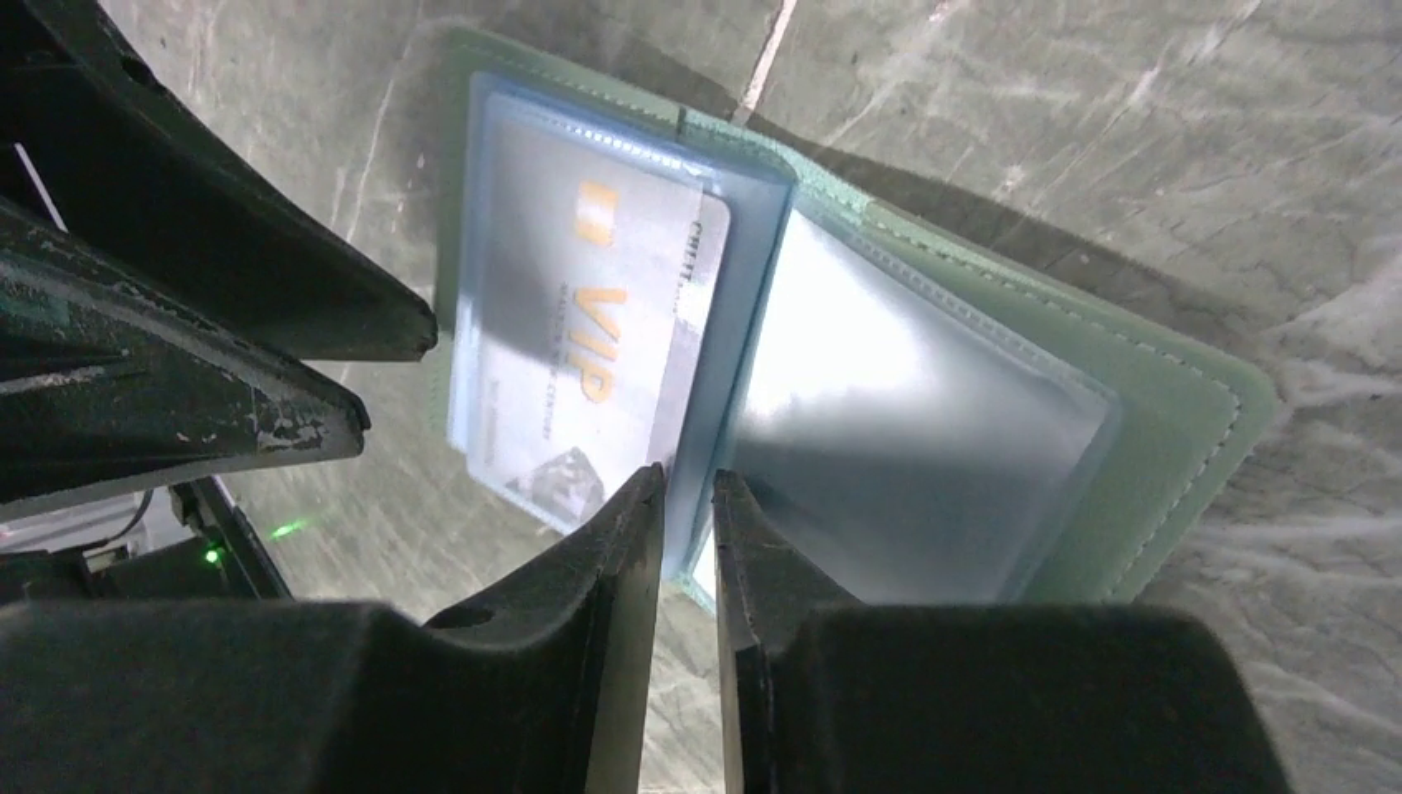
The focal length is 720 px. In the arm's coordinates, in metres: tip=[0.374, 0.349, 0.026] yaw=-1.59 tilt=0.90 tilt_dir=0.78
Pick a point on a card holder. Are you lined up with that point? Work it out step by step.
Card holder: at (1184, 397)
Where the gripper would land if lowered vertically: (689, 482)
Offset right in the image ≈ 0.082 m
Offset up in the image ≈ 0.033 m
Image right, in the arm's axes = (cos(yaw), sin(yaw)) = (cos(-1.59), sin(-1.59)) = (-0.019, -1.000)
Image up, in the arm's axes = (-sin(yaw), cos(yaw)) = (1.000, -0.019)
Move = offset right × image right + offset up × image up = 0.082 × (-0.019, -1.000) + 0.033 × (1.000, -0.019) = (0.031, -0.083) m
Target = tip + move = (0.374, 0.349) + (0.031, -0.083) = (0.405, 0.266) m
Length of the move = √(0.031² + (-0.083)²) = 0.089 m
Lined up (within 0.02 m)? 0.089 ≥ 0.02, so no
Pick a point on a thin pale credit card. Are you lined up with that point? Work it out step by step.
Thin pale credit card: at (600, 243)
Where the gripper would land if lowered vertically: (689, 482)
Offset right in the image ≈ -0.017 m
Offset up in the image ≈ 0.049 m
Image right, in the arm's axes = (cos(yaw), sin(yaw)) = (cos(-1.59), sin(-1.59)) = (-0.019, -1.000)
Image up, in the arm's axes = (-sin(yaw), cos(yaw)) = (1.000, -0.019)
Move = offset right × image right + offset up × image up = -0.017 × (-0.019, -1.000) + 0.049 × (1.000, -0.019) = (0.049, 0.016) m
Target = tip + move = (0.374, 0.349) + (0.049, 0.016) = (0.423, 0.365) m
Length of the move = √(0.049² + 0.016²) = 0.052 m
Lined up (within 0.02 m)? 0.052 ≥ 0.02, so no
